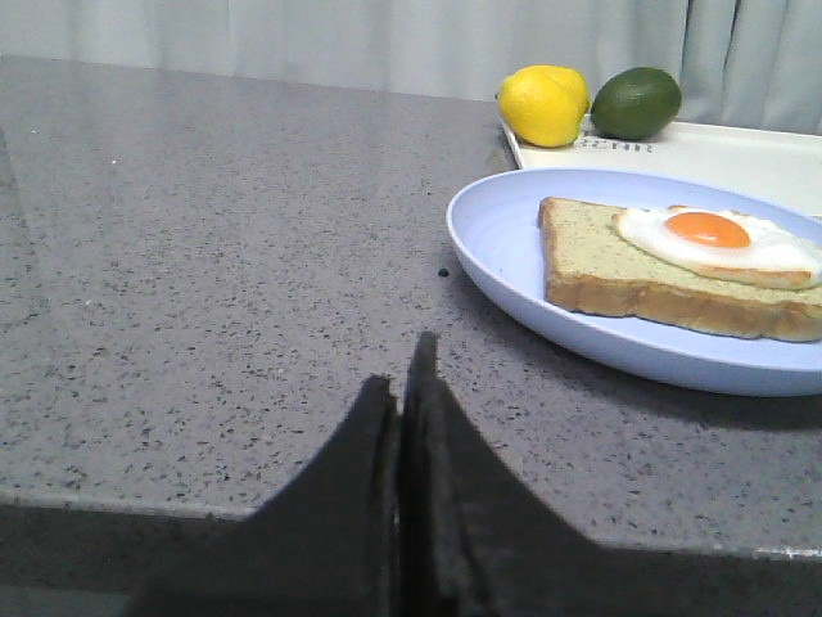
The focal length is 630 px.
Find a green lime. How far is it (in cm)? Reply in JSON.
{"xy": [637, 102], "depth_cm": 59.1}
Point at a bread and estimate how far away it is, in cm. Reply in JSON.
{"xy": [597, 275], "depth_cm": 29.0}
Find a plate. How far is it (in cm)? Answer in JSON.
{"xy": [492, 215], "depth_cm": 37.6}
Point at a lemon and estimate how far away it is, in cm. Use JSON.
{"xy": [541, 99], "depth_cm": 54.1}
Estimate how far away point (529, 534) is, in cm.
6.8
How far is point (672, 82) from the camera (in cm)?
60.4
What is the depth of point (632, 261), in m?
0.31
